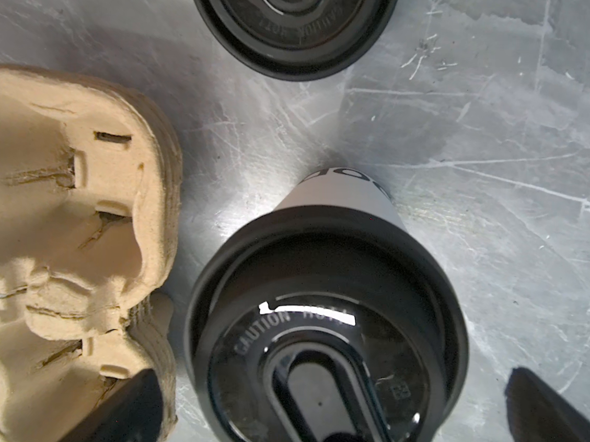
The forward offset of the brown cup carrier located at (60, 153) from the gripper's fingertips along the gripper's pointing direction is 121 mm.
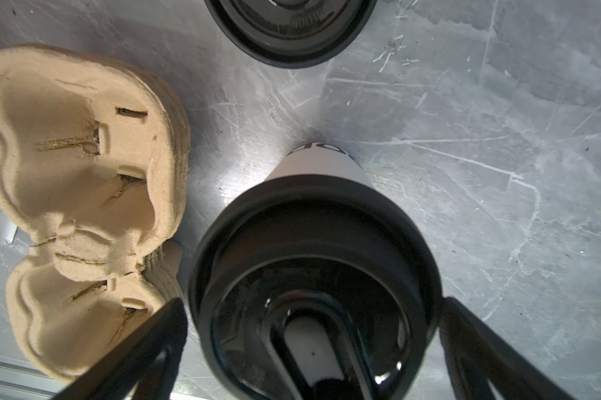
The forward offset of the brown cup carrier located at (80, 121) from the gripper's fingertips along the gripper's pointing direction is 99 mm.
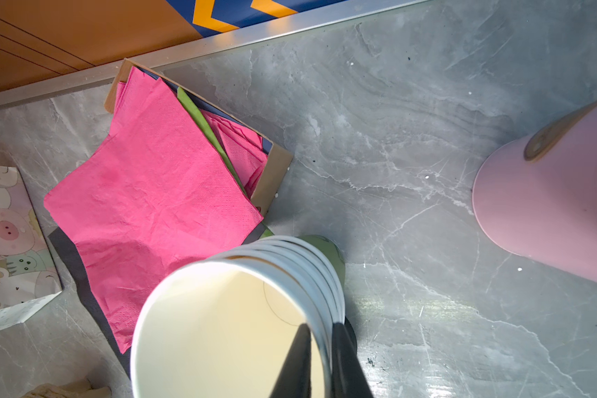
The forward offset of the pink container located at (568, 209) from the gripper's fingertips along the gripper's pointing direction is 40 mm.
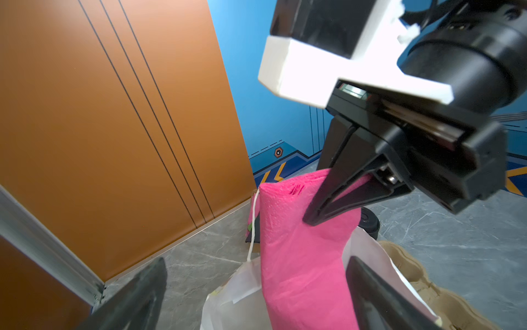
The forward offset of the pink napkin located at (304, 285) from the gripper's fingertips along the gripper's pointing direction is 46 mm.
